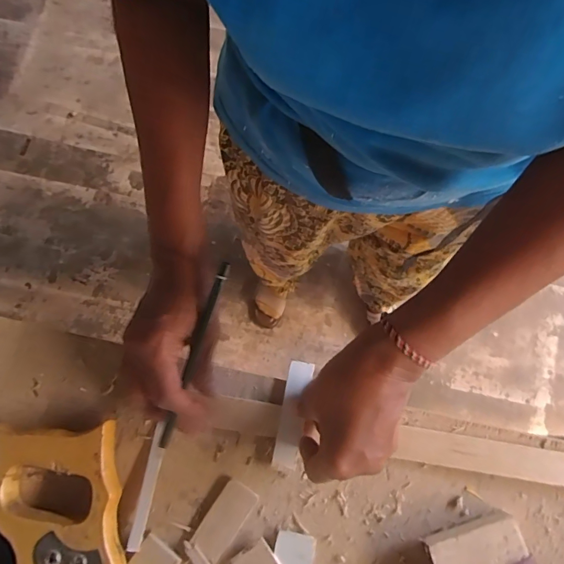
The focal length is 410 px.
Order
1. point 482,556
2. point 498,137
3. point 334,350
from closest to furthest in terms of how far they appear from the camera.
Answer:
point 498,137 < point 482,556 < point 334,350

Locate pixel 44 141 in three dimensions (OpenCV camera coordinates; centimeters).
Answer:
(-76.3, -45.2, 131.5)

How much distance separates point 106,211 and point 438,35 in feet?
4.03

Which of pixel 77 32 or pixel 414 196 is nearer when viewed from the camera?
pixel 414 196

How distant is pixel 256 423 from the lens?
0.34 meters

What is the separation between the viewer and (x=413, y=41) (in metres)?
0.18

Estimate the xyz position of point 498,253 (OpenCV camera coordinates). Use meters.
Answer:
(0.121, -0.016, 0.229)

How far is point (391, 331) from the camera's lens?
23.6cm

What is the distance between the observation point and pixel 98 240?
1229 mm

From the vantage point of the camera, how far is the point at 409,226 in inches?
21.24

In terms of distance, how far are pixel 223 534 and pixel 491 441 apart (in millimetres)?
222

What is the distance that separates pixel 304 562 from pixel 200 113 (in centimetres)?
35.1

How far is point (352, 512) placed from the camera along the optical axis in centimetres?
32.1

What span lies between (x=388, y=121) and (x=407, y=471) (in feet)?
0.87

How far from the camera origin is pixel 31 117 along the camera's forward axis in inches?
52.99

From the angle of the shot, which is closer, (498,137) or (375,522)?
(498,137)

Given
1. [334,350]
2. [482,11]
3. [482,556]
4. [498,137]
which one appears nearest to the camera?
[482,11]

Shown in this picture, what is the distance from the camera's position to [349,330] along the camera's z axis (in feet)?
3.81

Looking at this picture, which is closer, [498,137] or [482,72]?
[482,72]

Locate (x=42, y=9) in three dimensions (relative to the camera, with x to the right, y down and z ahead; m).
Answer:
(-0.825, -0.941, 1.414)

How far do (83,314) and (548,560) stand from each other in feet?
3.79

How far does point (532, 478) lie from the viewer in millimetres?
322

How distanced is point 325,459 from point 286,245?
388 mm
